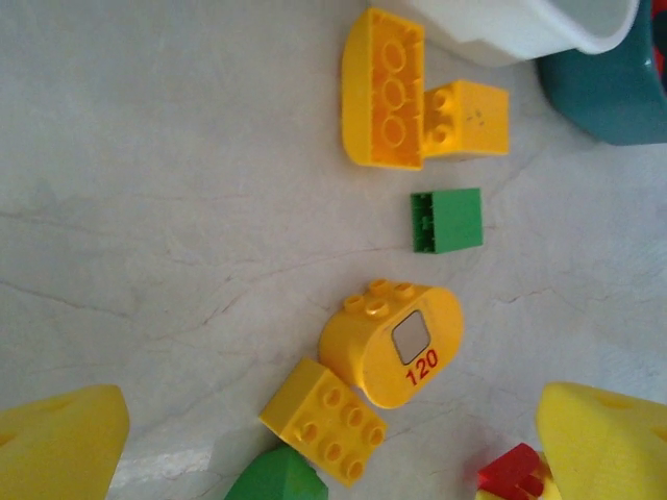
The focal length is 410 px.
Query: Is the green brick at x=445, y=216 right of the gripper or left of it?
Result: It's right for the green brick at x=445, y=216.
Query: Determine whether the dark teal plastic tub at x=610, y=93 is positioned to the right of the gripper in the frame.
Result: yes
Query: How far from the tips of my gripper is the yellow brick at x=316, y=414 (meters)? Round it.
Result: Roughly 0.08 meters.
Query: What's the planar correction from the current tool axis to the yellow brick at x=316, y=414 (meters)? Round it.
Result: It's 0.01 meters left and 0.06 meters down.
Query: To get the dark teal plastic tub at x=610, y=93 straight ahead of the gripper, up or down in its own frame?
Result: Shift up.
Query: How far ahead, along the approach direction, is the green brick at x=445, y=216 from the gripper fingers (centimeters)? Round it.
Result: Roughly 12 centimeters.
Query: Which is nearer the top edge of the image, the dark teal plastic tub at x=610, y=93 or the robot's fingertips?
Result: The dark teal plastic tub at x=610, y=93 is closer to the top edge than the robot's fingertips.
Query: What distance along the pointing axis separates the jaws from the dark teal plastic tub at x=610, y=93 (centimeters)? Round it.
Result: 19 centimeters forward.
